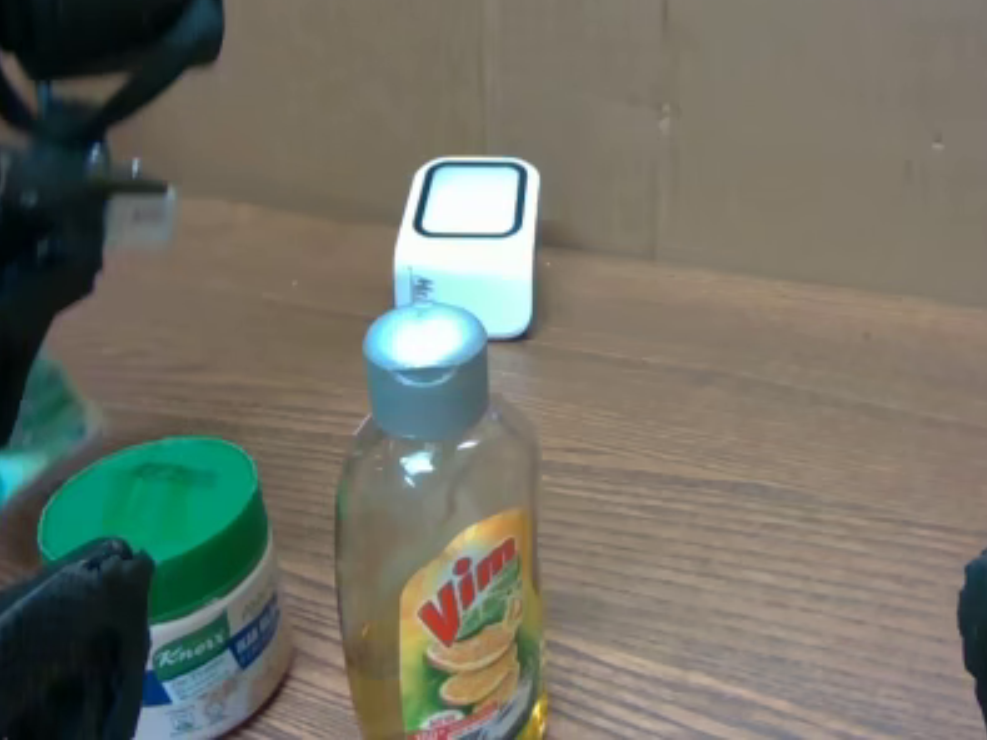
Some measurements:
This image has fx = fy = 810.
**Question:** To approach the bottle seen at (441, 591) from the side facing the jar, do I come in from the left or right, in the camera view? Answer in JSON.
**Answer:** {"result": "left"}

**Question:** If the camera panned right, would the jar's distance from the centre of the view grow? Answer in JSON.
**Answer:** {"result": "yes"}

